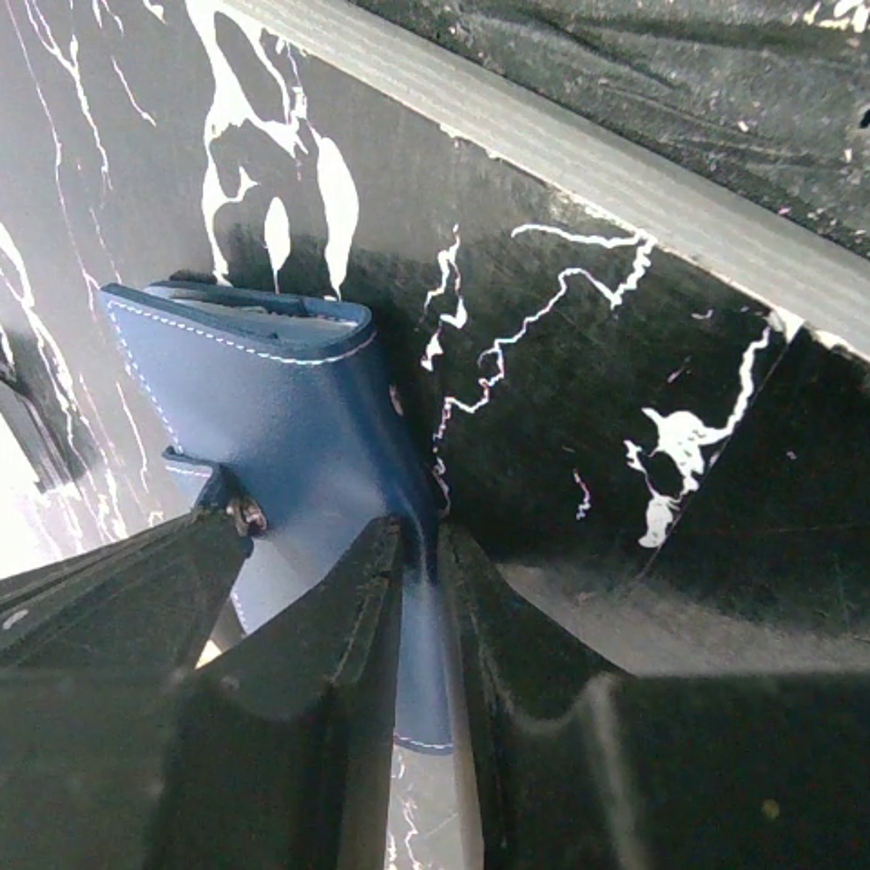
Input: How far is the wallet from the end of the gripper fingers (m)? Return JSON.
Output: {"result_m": 0.045}
